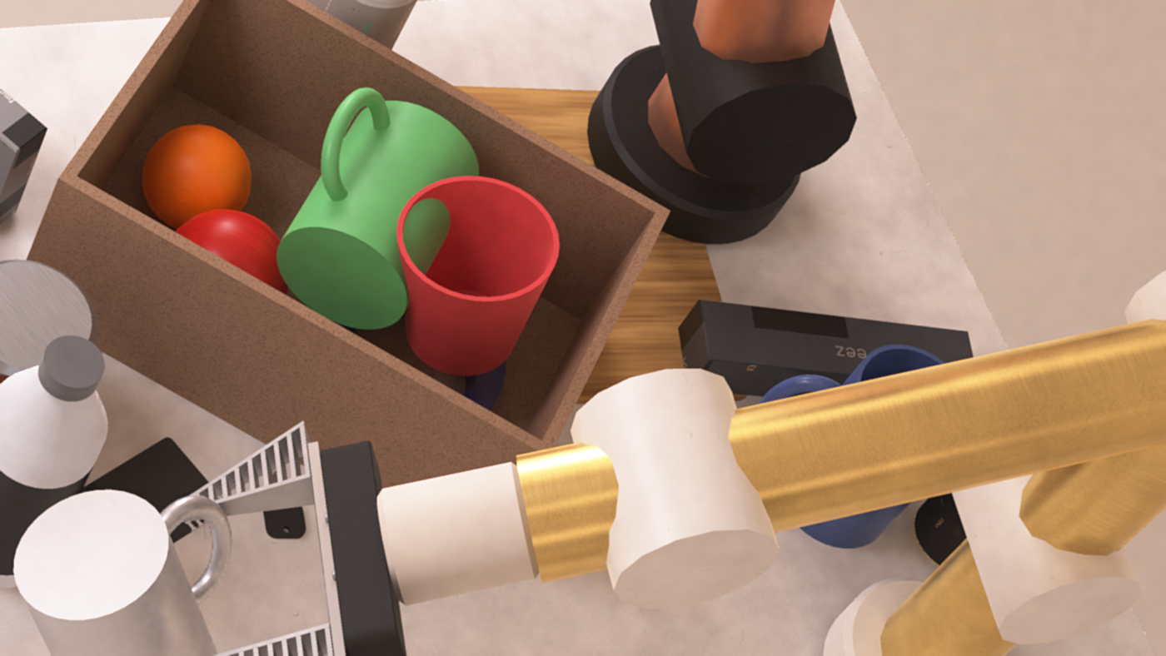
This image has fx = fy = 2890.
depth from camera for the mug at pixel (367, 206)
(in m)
Around 1.59m
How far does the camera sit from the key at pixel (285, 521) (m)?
Around 1.61m
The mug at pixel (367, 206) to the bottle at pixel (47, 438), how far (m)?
Around 0.25m
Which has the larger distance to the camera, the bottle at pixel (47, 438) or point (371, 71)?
Point (371, 71)
